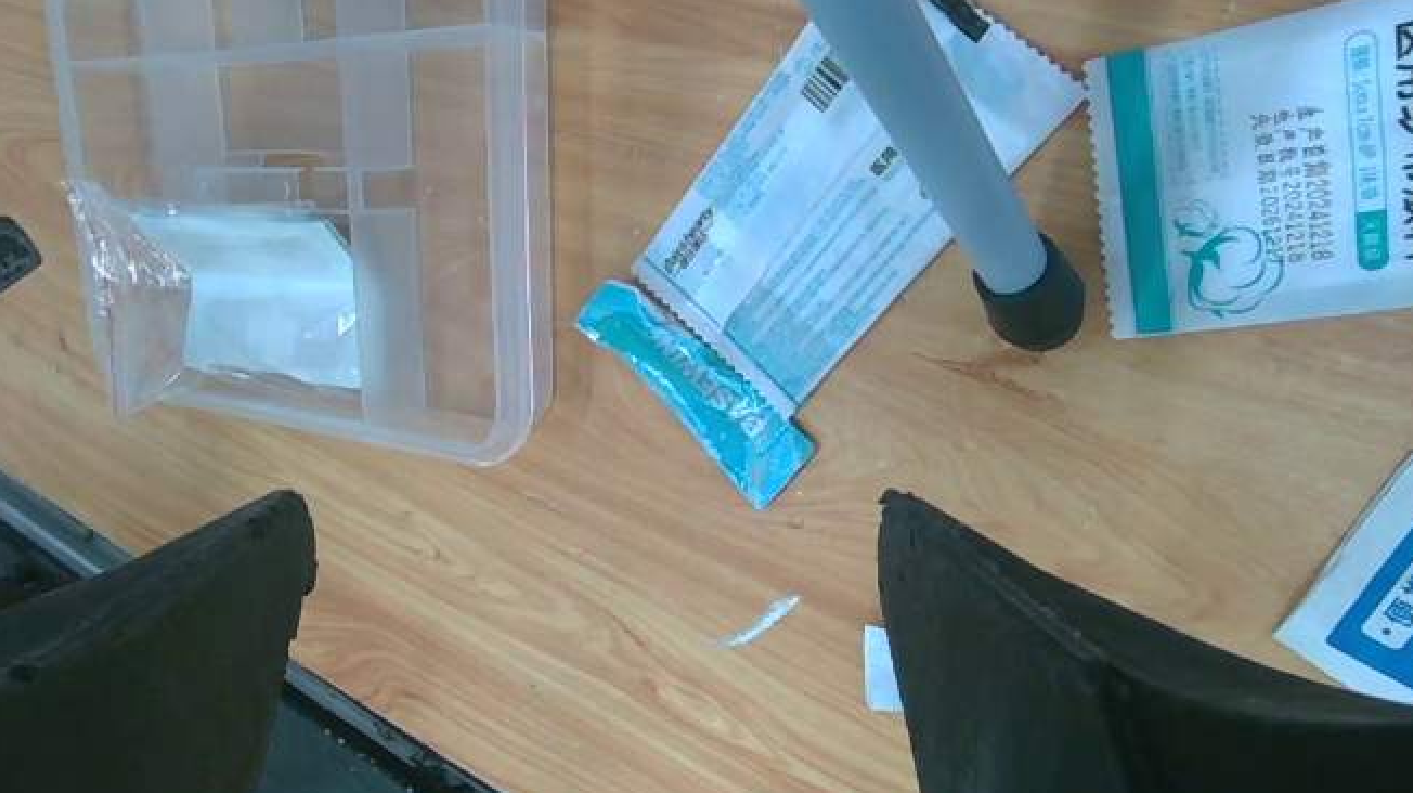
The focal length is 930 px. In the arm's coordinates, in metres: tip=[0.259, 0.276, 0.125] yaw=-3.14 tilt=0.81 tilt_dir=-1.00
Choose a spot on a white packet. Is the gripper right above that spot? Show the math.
White packet: at (1323, 137)
Going straight down, the gripper lands at: (807, 392)
Offset right in the image ~ 0.100 m
Offset up in the image ~ 0.060 m
Image right, in the arm's axes = (cos(yaw), sin(yaw)) = (cos(-3.14), sin(-3.14)) = (-1.000, -0.002)
Image up, in the arm's axes = (-sin(yaw), cos(yaw)) = (0.002, -1.000)
Move = offset right * image right + offset up * image up = 0.100 * (-1.000, -0.002) + 0.060 * (0.002, -1.000) = (-0.100, -0.060) m
Target = tip + move = (0.259, 0.276) + (-0.100, -0.060) = (0.159, 0.216) m
Distance to move = sqrt((-0.100)**2 + (-0.060)**2) = 0.117 m
Lined up (within 0.02 m)? 0.117 >= 0.02, so no
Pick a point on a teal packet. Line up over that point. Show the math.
Teal packet: at (748, 438)
Going straight down, the gripper lands at: (807, 392)
Offset right in the image ~ -0.016 m
Offset up in the image ~ -0.014 m
Image right, in the arm's axes = (cos(yaw), sin(yaw)) = (cos(-3.14), sin(-3.14)) = (-1.000, -0.002)
Image up, in the arm's axes = (-sin(yaw), cos(yaw)) = (0.002, -1.000)
Move = offset right * image right + offset up * image up = -0.016 * (-1.000, -0.002) + (-0.014) * (0.002, -1.000) = (0.016, 0.014) m
Target = tip + move = (0.259, 0.276) + (0.016, 0.014) = (0.275, 0.290) m
Distance to move = sqrt(0.016**2 + 0.014**2) = 0.021 m
Lined up before moving (within 0.02 m)? 0.021 >= 0.02, so no
